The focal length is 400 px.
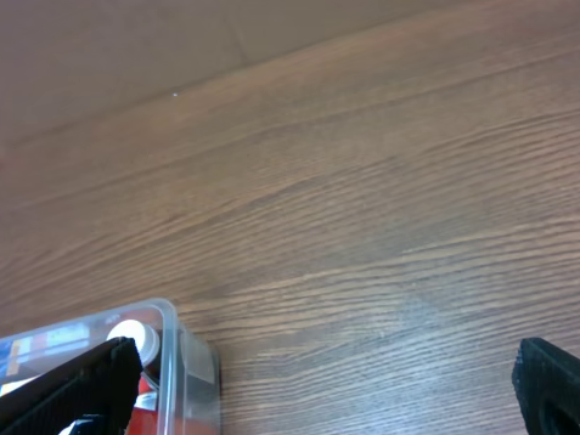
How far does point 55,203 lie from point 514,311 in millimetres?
593

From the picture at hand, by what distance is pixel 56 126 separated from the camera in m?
0.690

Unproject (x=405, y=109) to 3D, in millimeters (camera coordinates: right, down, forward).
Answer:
(142, -131, 471)

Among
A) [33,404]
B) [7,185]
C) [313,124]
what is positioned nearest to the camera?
[33,404]

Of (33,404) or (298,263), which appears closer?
(33,404)

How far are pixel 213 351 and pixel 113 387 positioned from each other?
0.961 feet

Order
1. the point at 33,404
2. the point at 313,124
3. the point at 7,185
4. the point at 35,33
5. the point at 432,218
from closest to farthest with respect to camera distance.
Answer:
the point at 33,404, the point at 432,218, the point at 313,124, the point at 35,33, the point at 7,185

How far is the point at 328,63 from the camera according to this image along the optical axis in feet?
1.850

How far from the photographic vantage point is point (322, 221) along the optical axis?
0.422 metres

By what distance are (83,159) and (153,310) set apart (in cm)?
40.6

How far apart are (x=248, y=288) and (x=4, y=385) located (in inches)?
9.95

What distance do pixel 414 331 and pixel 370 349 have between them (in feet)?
0.135

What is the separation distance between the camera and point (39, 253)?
0.539 meters

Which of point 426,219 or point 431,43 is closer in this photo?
point 426,219

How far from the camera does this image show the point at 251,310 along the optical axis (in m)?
0.394

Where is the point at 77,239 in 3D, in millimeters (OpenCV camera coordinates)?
(-273, 29, 529)

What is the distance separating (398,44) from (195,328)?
45.3cm

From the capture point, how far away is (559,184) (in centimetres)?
35.7

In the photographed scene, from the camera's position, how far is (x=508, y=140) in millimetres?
401

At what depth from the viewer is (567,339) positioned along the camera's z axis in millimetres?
291

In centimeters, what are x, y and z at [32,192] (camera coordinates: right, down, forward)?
(-38.3, -3.7, 61.6)

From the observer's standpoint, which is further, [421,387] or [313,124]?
[313,124]

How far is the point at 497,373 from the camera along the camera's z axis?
29.5 centimetres
